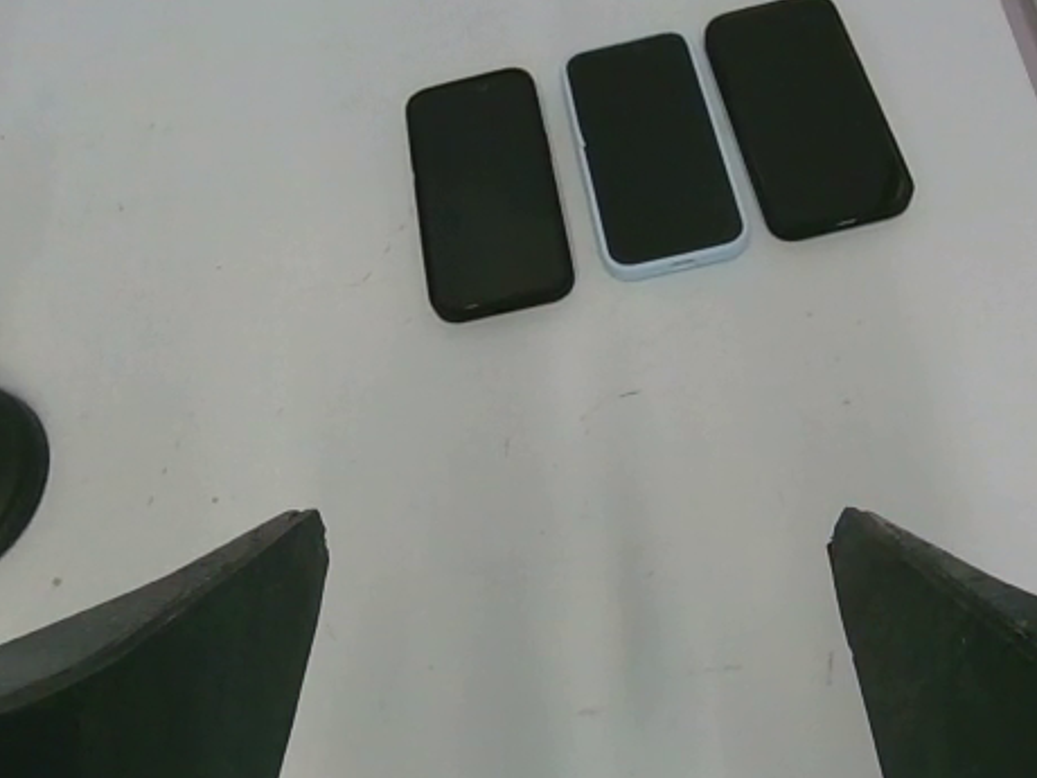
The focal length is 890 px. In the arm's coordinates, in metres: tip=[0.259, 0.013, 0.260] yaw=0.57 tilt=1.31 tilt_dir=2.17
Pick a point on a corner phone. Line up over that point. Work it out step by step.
Corner phone: at (805, 113)
Going straight down, the gripper lands at: (653, 705)
Offset right in the image ≈ 0.092 m
Offset up in the image ≈ 0.294 m
Image right, in the arm's axes = (cos(yaw), sin(yaw)) = (cos(0.57), sin(0.57)) = (0.842, 0.540)
Image up, in the arm's axes = (-sin(yaw), cos(yaw)) = (-0.540, 0.842)
Move = offset right × image right + offset up × image up = 0.092 × (0.842, 0.540) + 0.294 × (-0.540, 0.842) = (-0.081, 0.297) m
New position = tip + move = (0.259, 0.013) + (-0.081, 0.297) = (0.178, 0.310) m
Length of the move = √((-0.081)² + 0.297²) = 0.308 m
Already lined up (within 0.02 m)? 0.308 ≥ 0.02, so no
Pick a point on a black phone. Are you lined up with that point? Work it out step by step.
Black phone: at (488, 192)
Going straight down, the gripper lands at: (653, 705)
Offset right in the image ≈ -0.077 m
Offset up in the image ≈ 0.260 m
Image right, in the arm's axes = (cos(yaw), sin(yaw)) = (cos(0.57), sin(0.57)) = (0.842, 0.540)
Image up, in the arm's axes = (-sin(yaw), cos(yaw)) = (-0.540, 0.842)
Move = offset right × image right + offset up × image up = -0.077 × (0.842, 0.540) + 0.260 × (-0.540, 0.842) = (-0.205, 0.177) m
New position = tip + move = (0.259, 0.013) + (-0.205, 0.177) = (0.054, 0.190) m
Length of the move = √((-0.205)² + 0.177²) = 0.271 m
Lined up (within 0.02 m)? 0.271 ≥ 0.02, so no
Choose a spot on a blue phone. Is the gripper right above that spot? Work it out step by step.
Blue phone: at (659, 154)
Going straight down, the gripper lands at: (653, 705)
Offset right in the image ≈ 0.014 m
Offset up in the image ≈ 0.274 m
Image right, in the arm's axes = (cos(yaw), sin(yaw)) = (cos(0.57), sin(0.57)) = (0.842, 0.540)
Image up, in the arm's axes = (-sin(yaw), cos(yaw)) = (-0.540, 0.842)
Move = offset right × image right + offset up × image up = 0.014 × (0.842, 0.540) + 0.274 × (-0.540, 0.842) = (-0.136, 0.238) m
New position = tip + move = (0.259, 0.013) + (-0.136, 0.238) = (0.123, 0.251) m
Length of the move = √((-0.136)² + 0.238²) = 0.274 m
Lined up (within 0.02 m)? 0.274 ≥ 0.02, so no
